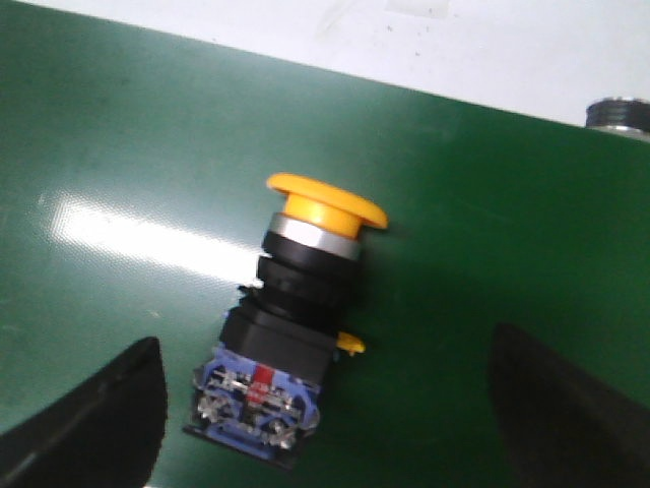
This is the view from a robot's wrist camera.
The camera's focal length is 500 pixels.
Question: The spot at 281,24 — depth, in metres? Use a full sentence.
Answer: The range from the camera to the spot at 281,24 is 0.250 metres.

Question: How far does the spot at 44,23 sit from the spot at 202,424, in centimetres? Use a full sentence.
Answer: The estimated distance from the spot at 44,23 to the spot at 202,424 is 15.2 centimetres.

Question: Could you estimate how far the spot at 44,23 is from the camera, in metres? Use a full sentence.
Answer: The spot at 44,23 has a depth from the camera of 0.183 metres.

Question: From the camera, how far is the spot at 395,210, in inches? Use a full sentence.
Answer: Relative to the camera, the spot at 395,210 sits at a depth of 6.8 inches.

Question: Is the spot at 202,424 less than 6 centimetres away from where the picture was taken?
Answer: No.

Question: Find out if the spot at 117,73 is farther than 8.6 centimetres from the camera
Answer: Yes.

